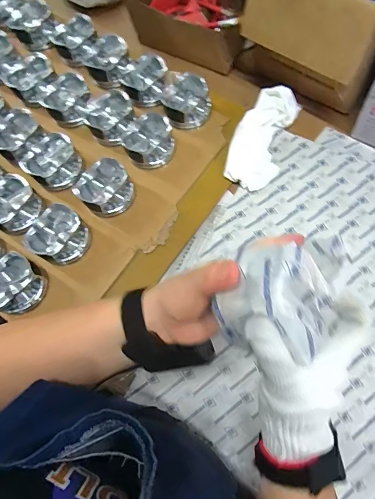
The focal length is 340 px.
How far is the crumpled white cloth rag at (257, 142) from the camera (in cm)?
57.1
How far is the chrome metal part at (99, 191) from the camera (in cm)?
53.7
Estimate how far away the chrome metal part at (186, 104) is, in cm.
59.2
